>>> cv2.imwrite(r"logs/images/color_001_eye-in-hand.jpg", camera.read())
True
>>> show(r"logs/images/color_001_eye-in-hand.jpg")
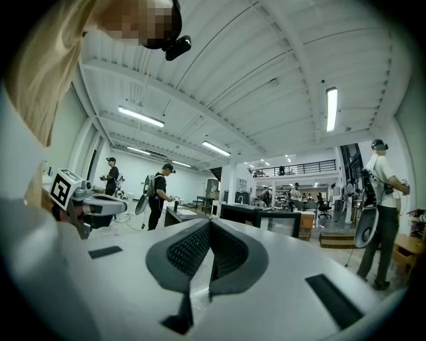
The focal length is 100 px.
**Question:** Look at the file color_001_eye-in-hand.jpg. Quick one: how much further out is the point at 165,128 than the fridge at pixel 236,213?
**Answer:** 2.19 metres

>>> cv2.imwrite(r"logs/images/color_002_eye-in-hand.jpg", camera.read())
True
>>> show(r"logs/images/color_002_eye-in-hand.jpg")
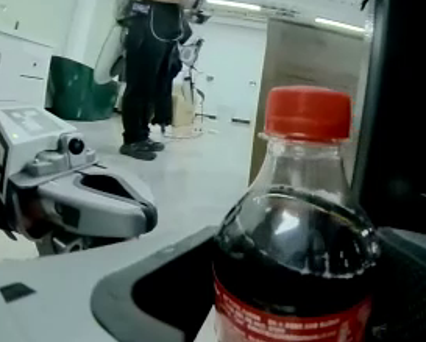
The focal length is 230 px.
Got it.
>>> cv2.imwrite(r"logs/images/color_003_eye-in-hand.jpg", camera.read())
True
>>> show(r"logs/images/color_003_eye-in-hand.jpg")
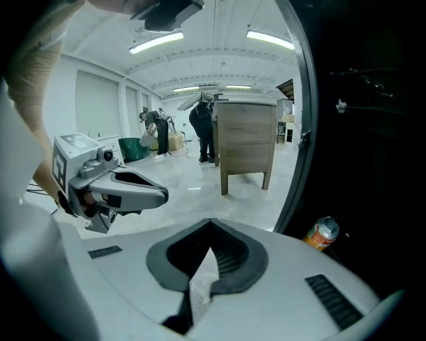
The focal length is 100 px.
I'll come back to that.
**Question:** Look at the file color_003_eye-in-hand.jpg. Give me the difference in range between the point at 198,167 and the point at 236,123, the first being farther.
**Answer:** 1.00 metres

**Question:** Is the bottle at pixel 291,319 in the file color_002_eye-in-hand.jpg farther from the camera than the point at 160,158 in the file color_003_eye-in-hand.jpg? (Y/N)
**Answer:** N

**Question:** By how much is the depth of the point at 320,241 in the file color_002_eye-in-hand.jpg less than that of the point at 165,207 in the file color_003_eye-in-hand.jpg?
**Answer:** 0.68 metres

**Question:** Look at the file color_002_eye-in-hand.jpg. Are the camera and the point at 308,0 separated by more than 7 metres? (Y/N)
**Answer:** N

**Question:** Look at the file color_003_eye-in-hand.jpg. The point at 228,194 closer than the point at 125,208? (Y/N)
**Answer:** N

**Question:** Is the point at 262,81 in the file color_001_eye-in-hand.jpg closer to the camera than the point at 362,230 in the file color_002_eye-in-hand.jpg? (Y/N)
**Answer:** N

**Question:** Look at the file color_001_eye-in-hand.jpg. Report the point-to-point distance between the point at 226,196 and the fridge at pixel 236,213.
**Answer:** 4.15 metres

